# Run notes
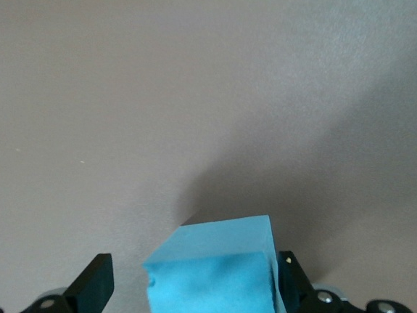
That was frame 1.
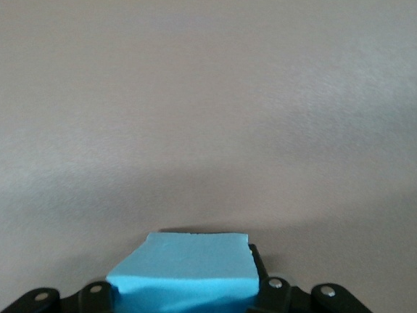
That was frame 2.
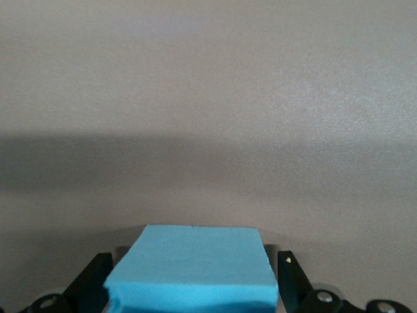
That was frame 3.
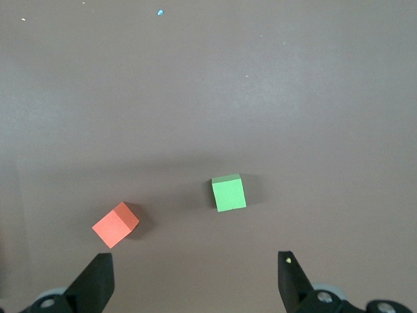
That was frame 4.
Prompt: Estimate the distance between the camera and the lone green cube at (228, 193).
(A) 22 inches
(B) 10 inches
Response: (A)

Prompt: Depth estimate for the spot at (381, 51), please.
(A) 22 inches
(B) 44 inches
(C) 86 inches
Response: (A)

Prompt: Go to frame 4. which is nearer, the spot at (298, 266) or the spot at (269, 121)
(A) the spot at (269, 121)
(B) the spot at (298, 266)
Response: (B)

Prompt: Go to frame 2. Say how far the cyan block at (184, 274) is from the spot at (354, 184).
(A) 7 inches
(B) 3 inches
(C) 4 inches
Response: (C)

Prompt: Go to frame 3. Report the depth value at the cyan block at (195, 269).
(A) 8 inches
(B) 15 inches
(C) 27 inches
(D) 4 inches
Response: (D)

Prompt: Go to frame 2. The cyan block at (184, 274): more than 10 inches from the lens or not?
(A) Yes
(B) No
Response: (B)

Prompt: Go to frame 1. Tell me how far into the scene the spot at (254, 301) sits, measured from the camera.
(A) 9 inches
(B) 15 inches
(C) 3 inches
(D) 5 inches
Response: (D)

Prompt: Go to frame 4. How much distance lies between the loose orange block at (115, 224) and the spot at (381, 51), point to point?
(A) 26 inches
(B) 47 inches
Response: (A)

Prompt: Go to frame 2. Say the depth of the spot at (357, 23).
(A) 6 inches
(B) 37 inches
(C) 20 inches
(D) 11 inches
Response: (A)

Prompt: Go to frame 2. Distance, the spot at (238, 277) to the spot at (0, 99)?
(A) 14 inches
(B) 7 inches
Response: (B)

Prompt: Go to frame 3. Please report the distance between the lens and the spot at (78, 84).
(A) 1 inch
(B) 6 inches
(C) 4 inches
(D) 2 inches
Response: (B)

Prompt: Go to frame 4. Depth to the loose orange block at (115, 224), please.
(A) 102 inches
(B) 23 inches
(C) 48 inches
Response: (B)

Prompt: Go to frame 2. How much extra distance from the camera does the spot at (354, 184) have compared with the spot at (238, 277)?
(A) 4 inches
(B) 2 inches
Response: (B)

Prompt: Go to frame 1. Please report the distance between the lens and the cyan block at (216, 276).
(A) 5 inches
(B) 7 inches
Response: (A)

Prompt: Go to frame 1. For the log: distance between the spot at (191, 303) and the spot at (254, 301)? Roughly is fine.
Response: 1 inch

